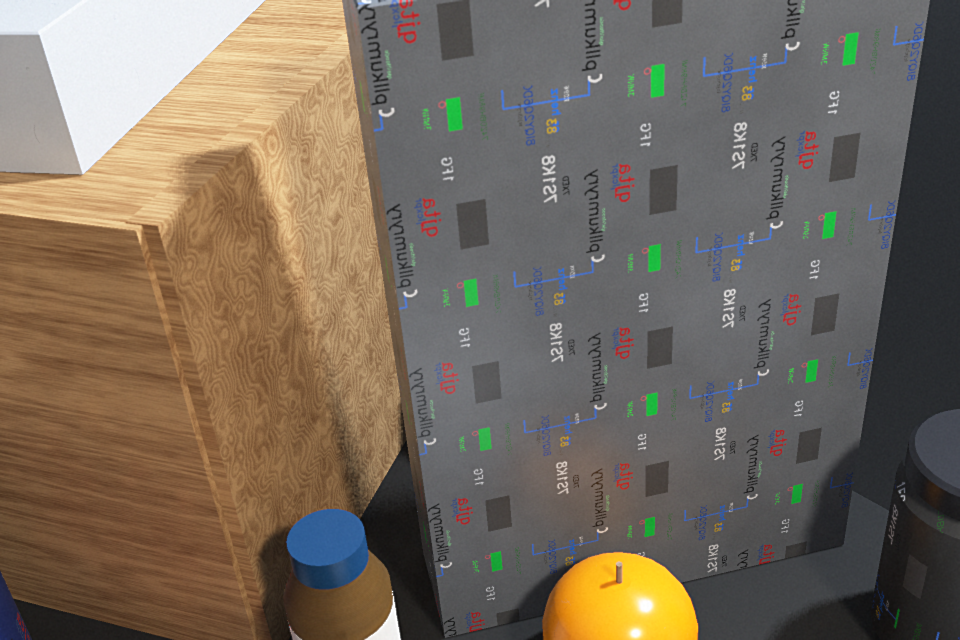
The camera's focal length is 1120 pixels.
Operator: I'd like to know the distance between the surface at (537, 544) and the bottle seen at (337, 582). A rough figure will do.
Robot: 100 mm.
Operator: I'd like to know the distance between the surface at (217, 113) and the surface at (494, 573). A rough figure will do.
Robot: 228 mm.
Operator: I'd like to know the distance between the surface at (167, 381) and the surface at (475, 150). A rough figure will do.
Robot: 145 mm.
